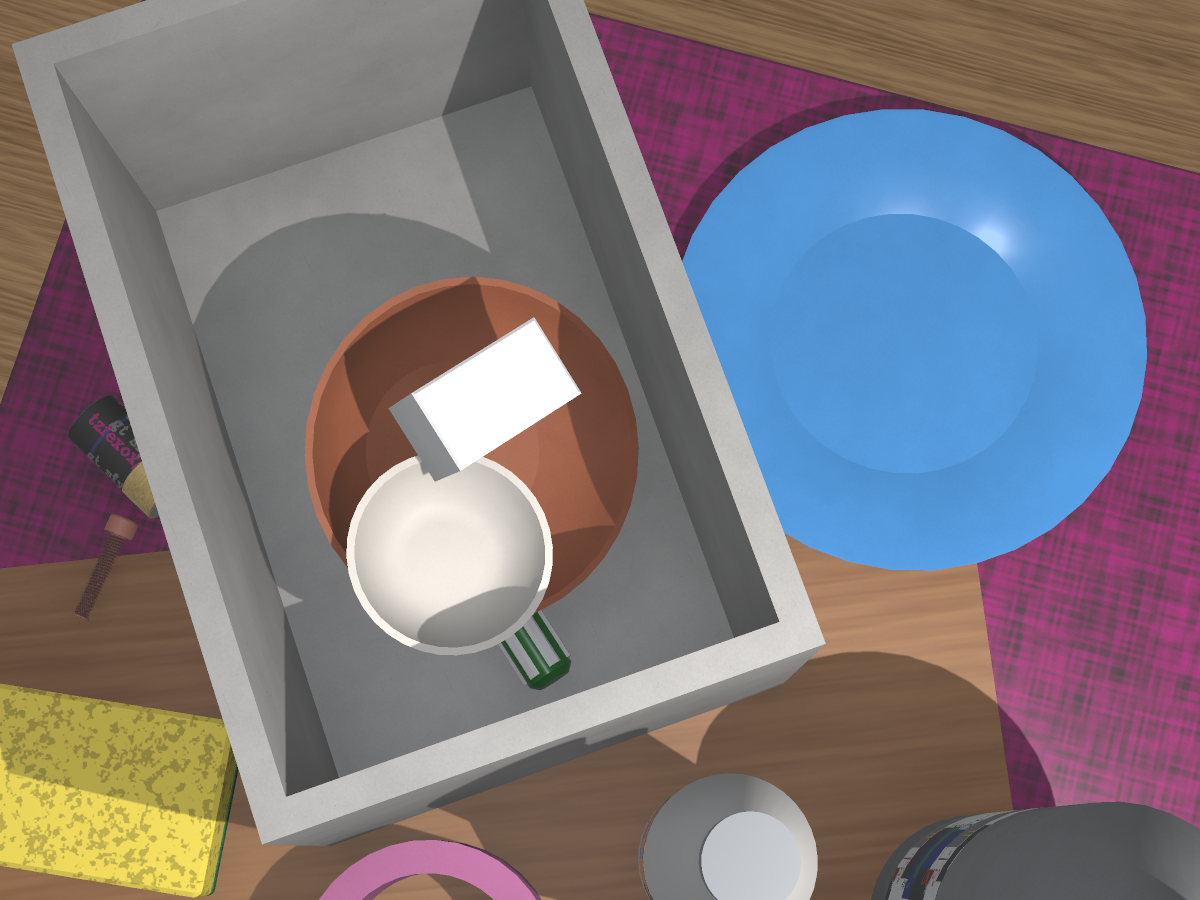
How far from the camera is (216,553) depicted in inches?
27.32

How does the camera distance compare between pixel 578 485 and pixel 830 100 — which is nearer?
pixel 578 485

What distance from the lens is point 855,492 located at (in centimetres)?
84.3

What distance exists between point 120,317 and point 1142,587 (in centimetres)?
44.0

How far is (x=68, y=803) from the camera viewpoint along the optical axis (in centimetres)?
79.6

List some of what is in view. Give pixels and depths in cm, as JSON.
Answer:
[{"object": "bolt", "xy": [93, 588], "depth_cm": 83.4}, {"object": "block", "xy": [485, 400], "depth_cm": 73.0}]

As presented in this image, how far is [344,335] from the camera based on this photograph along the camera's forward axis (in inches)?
33.98

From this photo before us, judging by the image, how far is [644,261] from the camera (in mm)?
698

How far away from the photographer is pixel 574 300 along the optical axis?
0.866 metres

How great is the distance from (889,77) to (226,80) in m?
0.929

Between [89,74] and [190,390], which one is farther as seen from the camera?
[190,390]

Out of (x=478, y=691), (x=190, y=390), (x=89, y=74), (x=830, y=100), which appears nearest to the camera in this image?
(x=89, y=74)

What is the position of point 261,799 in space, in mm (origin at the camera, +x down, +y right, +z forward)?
(116, -113, 659)

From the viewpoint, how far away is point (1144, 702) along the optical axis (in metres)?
0.834

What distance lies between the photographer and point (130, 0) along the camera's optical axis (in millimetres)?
1619

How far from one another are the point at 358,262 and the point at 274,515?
0.118 meters

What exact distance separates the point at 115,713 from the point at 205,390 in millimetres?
138

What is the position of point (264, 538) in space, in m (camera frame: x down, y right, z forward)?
(0.038, -0.143, 0.845)
